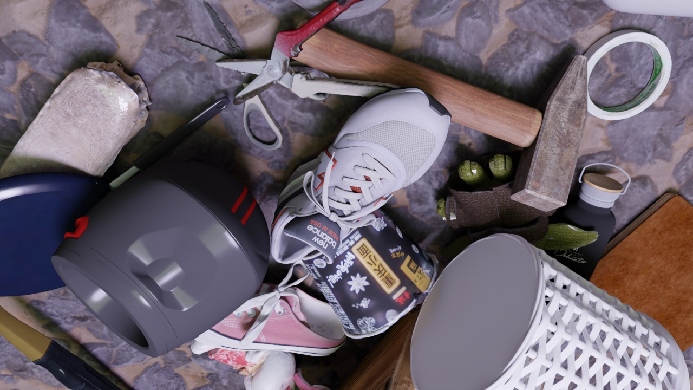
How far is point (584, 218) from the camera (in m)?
0.577
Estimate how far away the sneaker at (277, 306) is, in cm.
61.6
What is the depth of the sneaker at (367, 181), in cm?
47.8
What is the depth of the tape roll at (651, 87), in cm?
52.5
